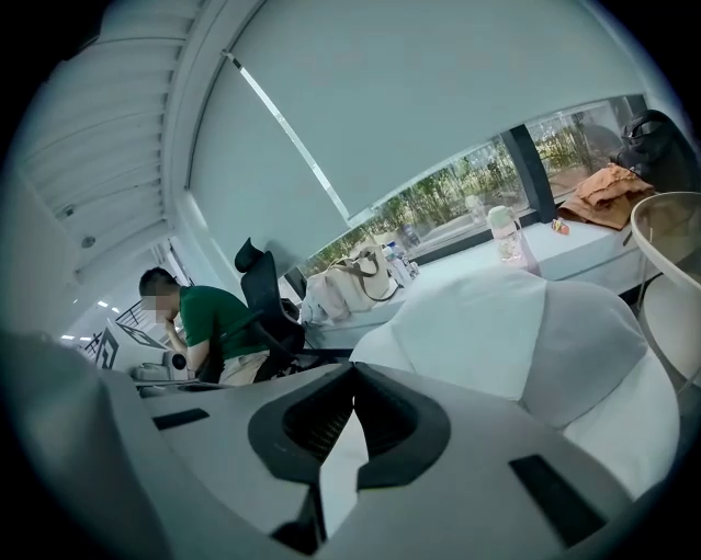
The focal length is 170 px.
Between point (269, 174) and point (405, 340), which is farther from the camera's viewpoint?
point (269, 174)

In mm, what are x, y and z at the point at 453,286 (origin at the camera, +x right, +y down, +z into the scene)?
(313, 19, 452)

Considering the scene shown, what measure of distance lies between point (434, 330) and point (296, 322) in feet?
2.656

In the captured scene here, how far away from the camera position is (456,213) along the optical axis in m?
0.901

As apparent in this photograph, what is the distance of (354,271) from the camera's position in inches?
30.61

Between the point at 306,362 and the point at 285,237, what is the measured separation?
0.961m

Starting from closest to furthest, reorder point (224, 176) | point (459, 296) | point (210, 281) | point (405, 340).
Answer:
point (459, 296)
point (405, 340)
point (224, 176)
point (210, 281)

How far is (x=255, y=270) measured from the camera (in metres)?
1.127

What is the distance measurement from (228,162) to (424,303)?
1628mm

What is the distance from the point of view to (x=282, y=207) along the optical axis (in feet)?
3.153

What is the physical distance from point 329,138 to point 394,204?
1.920 ft

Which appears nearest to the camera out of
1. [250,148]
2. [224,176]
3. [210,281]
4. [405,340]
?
[405,340]

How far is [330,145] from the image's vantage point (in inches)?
25.53

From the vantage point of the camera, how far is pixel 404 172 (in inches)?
22.84

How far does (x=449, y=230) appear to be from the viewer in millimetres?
949

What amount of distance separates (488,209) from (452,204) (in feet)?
0.743

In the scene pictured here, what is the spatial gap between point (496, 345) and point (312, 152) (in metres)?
1.054

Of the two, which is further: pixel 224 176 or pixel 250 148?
pixel 224 176

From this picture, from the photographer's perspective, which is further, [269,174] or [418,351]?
[269,174]

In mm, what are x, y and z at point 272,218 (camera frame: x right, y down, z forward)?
(-539, -425, 1051)

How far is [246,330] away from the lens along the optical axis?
0.745 meters

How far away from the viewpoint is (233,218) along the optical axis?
50.25 inches

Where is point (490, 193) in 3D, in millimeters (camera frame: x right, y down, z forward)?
(798, -501, 707)
